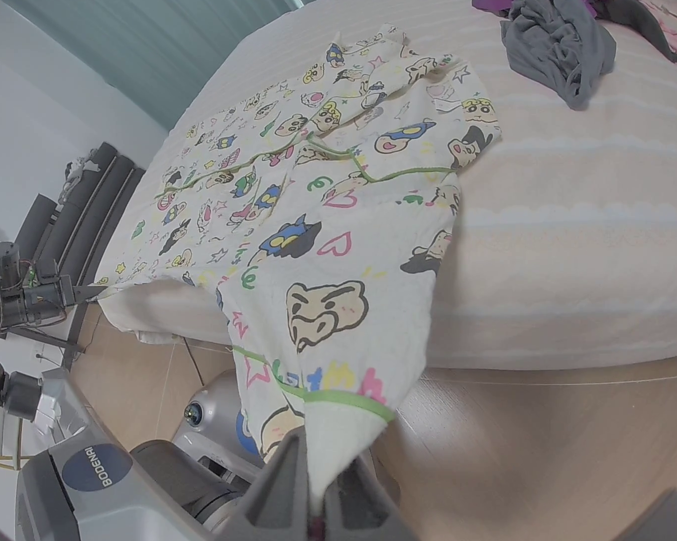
larger camera distance point [126, 424] or point [416, 169]	point [126, 424]
point [451, 338] range from camera	22 centimetres
camera-to-point [123, 415] distance	83 centimetres
depth reading for point [72, 334]	135 centimetres
